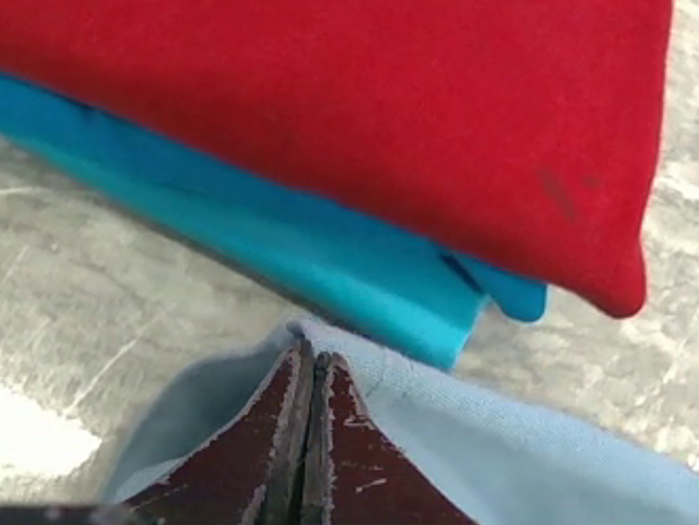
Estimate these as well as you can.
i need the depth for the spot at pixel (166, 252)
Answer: 10.6 inches
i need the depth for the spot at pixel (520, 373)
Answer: 12.3 inches
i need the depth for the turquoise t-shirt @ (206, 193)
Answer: 10.0 inches
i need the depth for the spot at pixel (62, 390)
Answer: 9.7 inches
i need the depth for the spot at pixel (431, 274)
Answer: 11.0 inches
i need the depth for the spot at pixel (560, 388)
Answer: 12.5 inches
